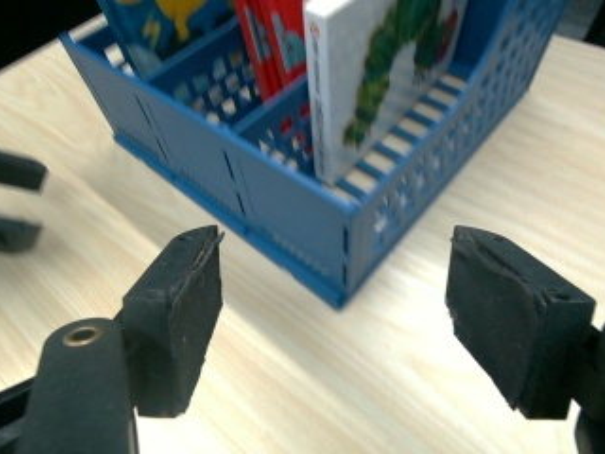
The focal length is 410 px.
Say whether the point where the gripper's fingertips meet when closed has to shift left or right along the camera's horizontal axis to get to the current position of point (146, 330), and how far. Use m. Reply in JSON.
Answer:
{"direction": "left", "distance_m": 0.033}

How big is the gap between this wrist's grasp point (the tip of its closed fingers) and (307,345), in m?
0.145

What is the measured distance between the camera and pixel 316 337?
0.245 metres

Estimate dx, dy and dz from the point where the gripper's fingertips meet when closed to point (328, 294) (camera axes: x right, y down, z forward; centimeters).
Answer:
(0.8, 3.5, 14.1)

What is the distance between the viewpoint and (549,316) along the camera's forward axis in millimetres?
66

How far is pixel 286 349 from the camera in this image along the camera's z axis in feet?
0.796

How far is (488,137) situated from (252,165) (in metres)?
0.212

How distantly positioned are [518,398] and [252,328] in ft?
0.635

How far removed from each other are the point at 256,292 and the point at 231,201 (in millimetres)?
62

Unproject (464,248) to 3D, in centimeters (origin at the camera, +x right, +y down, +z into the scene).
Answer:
(3.6, 0.5, 9.1)

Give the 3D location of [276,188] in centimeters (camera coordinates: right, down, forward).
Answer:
(-1.3, -2.0, 21.0)

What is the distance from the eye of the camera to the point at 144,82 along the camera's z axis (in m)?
0.242

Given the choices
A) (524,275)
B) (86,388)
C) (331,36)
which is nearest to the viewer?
(86,388)

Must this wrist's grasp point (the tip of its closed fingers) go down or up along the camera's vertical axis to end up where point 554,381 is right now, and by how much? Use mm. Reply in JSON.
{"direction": "down", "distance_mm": 20}

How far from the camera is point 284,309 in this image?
10.12 inches

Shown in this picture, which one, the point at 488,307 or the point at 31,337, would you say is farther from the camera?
the point at 31,337

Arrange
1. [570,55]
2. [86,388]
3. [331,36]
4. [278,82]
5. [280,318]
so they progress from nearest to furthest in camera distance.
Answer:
[86,388]
[331,36]
[280,318]
[278,82]
[570,55]

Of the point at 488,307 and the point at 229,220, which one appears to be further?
the point at 229,220

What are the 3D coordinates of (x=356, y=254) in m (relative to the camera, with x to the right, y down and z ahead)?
(0.028, 0.014, 0.215)

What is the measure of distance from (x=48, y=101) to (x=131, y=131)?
0.487ft

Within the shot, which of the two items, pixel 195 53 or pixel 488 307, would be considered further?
pixel 195 53

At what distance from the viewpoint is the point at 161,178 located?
0.327 meters

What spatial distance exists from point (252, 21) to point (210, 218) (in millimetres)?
136

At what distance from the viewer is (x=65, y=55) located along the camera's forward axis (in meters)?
0.444

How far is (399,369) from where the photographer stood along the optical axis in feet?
0.757

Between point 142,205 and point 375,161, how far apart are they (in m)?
0.182

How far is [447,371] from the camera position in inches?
8.99
